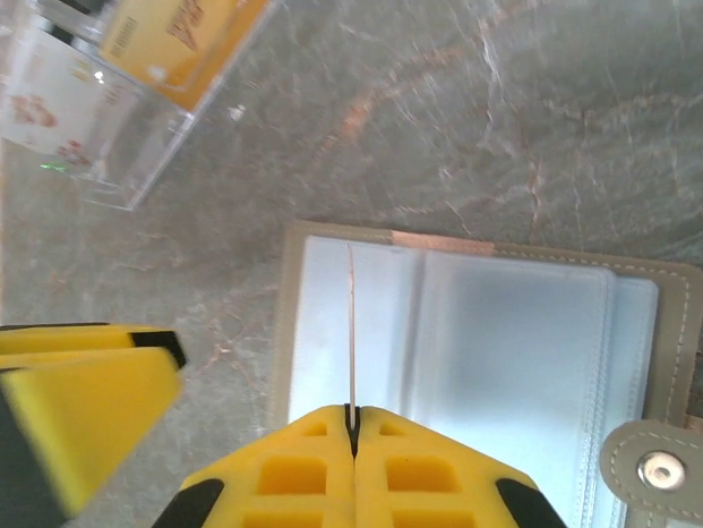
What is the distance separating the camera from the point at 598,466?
0.13 m

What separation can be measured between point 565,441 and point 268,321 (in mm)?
147

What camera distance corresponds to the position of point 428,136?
6.70 inches

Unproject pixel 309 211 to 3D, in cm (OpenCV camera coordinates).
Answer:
(-2.0, -2.5, 21.1)

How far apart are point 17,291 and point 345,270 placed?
0.49 metres

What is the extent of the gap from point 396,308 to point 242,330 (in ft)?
0.35

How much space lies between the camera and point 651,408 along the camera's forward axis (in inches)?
4.76

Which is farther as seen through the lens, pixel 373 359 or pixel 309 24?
pixel 309 24

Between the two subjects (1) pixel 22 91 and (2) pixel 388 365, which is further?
(1) pixel 22 91

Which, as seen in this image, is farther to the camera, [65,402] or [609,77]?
[609,77]

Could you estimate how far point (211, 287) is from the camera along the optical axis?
26.2 cm

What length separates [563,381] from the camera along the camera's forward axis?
13.2 centimetres

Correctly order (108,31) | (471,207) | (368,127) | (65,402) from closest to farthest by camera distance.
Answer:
(65,402) < (471,207) < (368,127) < (108,31)

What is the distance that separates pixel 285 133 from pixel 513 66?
113mm

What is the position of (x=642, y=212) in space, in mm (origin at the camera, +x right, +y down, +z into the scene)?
(84, -15, 126)

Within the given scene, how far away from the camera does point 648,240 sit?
0.411 feet

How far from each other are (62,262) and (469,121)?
15.93 inches

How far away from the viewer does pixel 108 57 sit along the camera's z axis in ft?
0.79

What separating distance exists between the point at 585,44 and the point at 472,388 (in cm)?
11.6

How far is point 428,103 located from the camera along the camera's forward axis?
17.0 centimetres

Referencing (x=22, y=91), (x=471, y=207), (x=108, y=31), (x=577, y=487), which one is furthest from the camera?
(x=22, y=91)

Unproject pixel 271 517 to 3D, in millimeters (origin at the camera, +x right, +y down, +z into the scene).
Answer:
(-10, 33, 57)

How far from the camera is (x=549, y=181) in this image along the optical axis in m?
0.14
